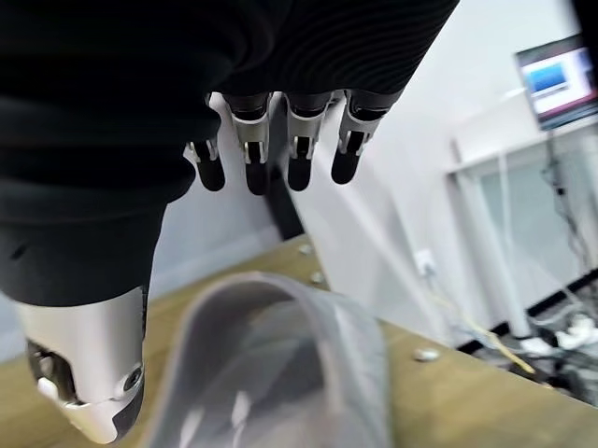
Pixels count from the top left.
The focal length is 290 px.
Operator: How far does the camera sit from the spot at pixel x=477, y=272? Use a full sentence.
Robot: Along the camera's viewing axis, the spot at pixel x=477, y=272 is 99.7 cm out.
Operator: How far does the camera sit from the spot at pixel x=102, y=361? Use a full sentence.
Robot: Along the camera's viewing axis, the spot at pixel x=102, y=361 is 7.5 cm out.
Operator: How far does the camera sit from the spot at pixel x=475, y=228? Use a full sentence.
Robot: Along the camera's viewing axis, the spot at pixel x=475, y=228 is 98.1 cm out.
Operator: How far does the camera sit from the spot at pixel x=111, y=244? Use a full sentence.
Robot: Along the camera's viewing axis, the spot at pixel x=111, y=244 is 6.5 cm out.
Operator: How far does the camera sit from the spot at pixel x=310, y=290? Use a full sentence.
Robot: Along the camera's viewing axis, the spot at pixel x=310, y=290 is 22.4 cm out.
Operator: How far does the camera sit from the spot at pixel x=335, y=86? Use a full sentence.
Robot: Along the camera's viewing axis, the spot at pixel x=335, y=86 is 8.3 cm out.
